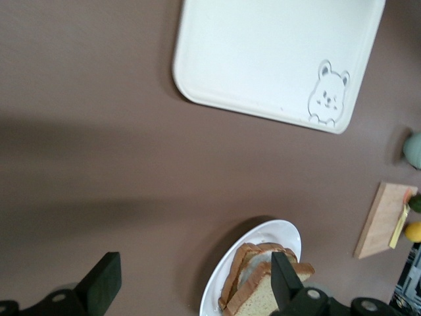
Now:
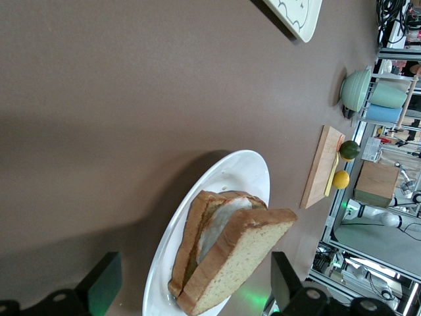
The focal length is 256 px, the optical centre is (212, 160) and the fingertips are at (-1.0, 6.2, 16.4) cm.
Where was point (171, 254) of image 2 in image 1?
[221, 281]
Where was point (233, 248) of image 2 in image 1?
[257, 285]
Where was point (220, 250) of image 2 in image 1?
[249, 285]
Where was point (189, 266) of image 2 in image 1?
[231, 291]
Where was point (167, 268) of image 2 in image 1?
[218, 289]
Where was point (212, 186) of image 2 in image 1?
[254, 239]
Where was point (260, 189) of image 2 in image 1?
[292, 243]
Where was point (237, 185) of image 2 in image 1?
[273, 239]
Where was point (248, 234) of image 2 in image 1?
[268, 278]
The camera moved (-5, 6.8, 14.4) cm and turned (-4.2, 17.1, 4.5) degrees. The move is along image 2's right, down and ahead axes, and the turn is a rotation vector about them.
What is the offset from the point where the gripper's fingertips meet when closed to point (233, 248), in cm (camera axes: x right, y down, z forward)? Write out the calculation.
Same point in image 1: (257, 285)
Lens distortion: small
Corrected for the turn = (257, 285) rotated by (4.2, -17.1, -4.5) degrees = (188, 260)
Shift in x = 188 − 233 = -45 px
Pixels from centre = 188 − 212 = -24 px
Depth = (focal length × move right − pixels from centre × move ahead) ÷ shift = (256 × (-5) − (-24) × 14.4) ÷ (-45) = (-1280 − (-345.6)) ÷ (-45) = -934.4 ÷ (-45) = 20.8 cm
Right of the camera = (x − centre x) × depth ÷ focal length = (233 − 212) × 20.8 ÷ 256 = 1.7 cm
Down from the camera = (y − centre y) × depth ÷ focal length = (248 − 160) × 20.8 ÷ 256 = 7.2 cm
Offset = (right, down, depth) − fingertips = (1.7, 7.2, 20.8) − (-1.0, 6.2, 16.4) = (2.7, 1.0, 4.4) cm
Between the fingers? no
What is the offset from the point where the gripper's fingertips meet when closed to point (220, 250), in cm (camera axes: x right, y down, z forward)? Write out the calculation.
Same point in image 1: (249, 285)
Lens distortion: small
Corrected for the turn = (249, 285) rotated by (4.2, -17.1, -4.5) degrees = (181, 262)
Shift in x = 181 − 220 = -39 px
Pixels from centre = 181 − 212 = -31 px
Depth = (focal length × move right − pixels from centre × move ahead) ÷ shift = (256 × (-5) − (-31) × 14.4) ÷ (-39) = (-1280 − (-446.4)) ÷ (-39) = -833.6 ÷ (-39) = 21.4 cm
Right of the camera = (x − centre x) × depth ÷ focal length = (220 − 212) × 21.4 ÷ 256 = 0.7 cm
Down from the camera = (y − centre y) × depth ÷ focal length = (250 − 160) × 21.4 ÷ 256 = 7.5 cm
Offset = (right, down, depth) − fingertips = (0.7, 7.5, 21.4) − (-1.0, 6.2, 16.4) = (1.7, 1.3, 5.0) cm
Between the fingers? no
